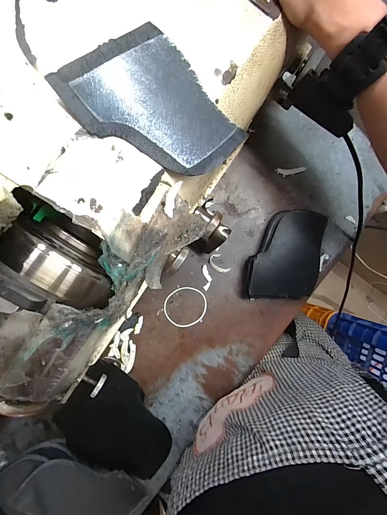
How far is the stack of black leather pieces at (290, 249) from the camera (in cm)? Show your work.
Opposite edges: (287, 210), (286, 298)
Physical size ≈ 11.8 cm
Apparent size = √((287 − 286)² + (298 − 210)²) = 88 px
Focal length ≈ 260 px
Distance from the camera = focal length × physical size / apparent size = 260 × 11.8 / 88 = 34.9 cm
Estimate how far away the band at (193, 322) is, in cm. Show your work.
Opposite edges: (162, 307), (207, 307)
Physical size ≈ 5.7 cm
Apparent size = 207 − 162 = 45 px
Distance from the camera = focal length × physical size / apparent size = 260 × 5.7 / 45 = 32.9 cm
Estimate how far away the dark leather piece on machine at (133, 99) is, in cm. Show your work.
Opposite edges: (97, 47), (199, 174)
Physical size ≈ 12.0 cm
Apparent size = √((199 − 97)² + (174 − 47)²) = 163 px
Distance from the camera = focal length × physical size / apparent size = 260 × 12.0 / 163 = 19.1 cm
